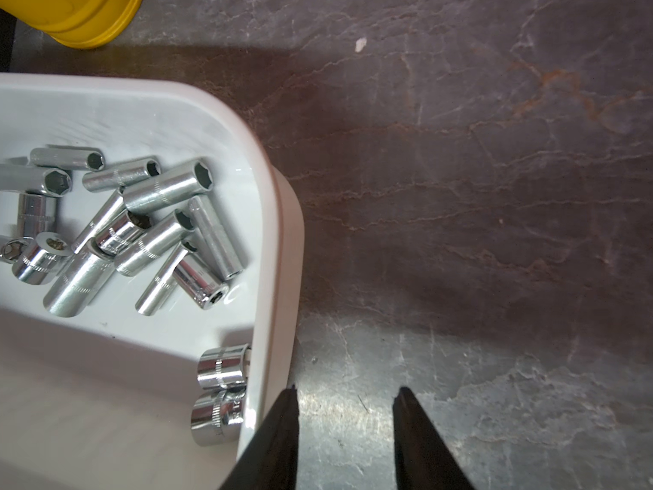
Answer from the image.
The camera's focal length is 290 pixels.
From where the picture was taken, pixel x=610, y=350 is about 125 millimetres away.
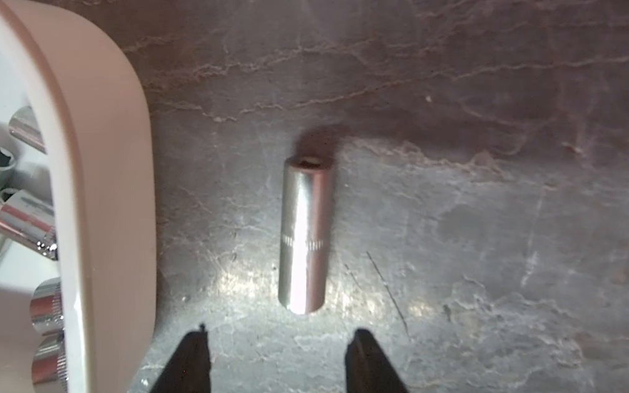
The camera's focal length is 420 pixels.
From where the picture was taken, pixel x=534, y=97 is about 138 millimetres away.
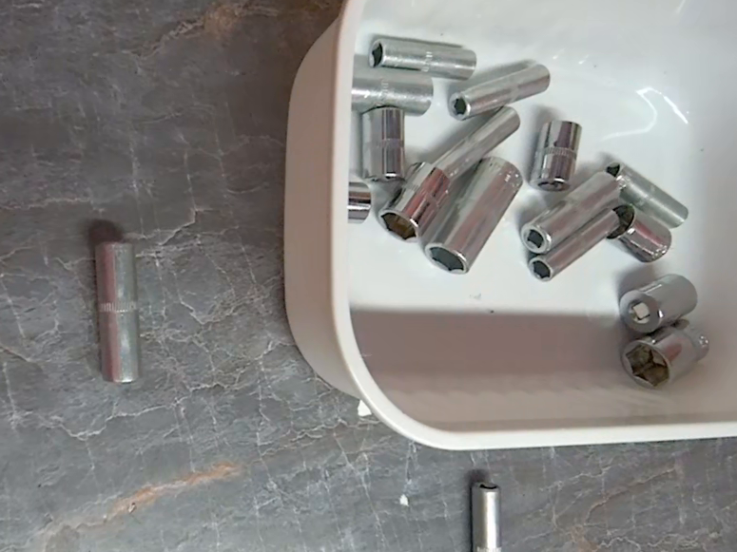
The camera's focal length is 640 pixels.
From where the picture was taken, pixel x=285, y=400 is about 263 millimetres away.
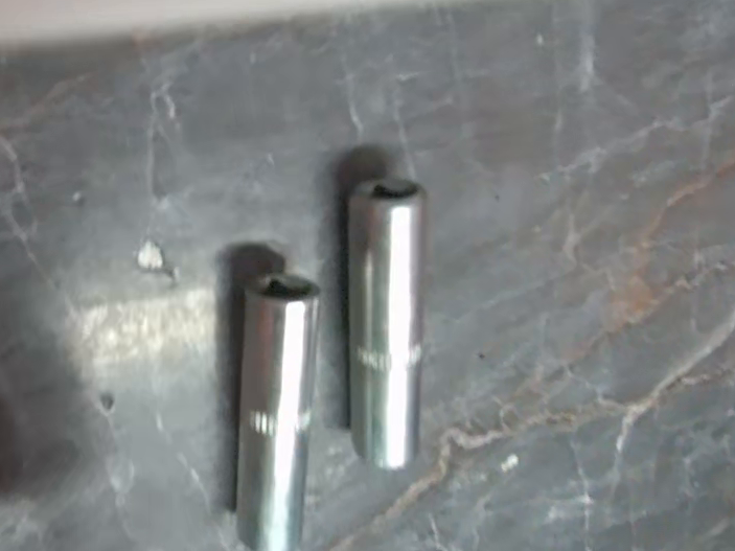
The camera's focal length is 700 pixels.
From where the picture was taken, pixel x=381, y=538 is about 155 millimetres away.
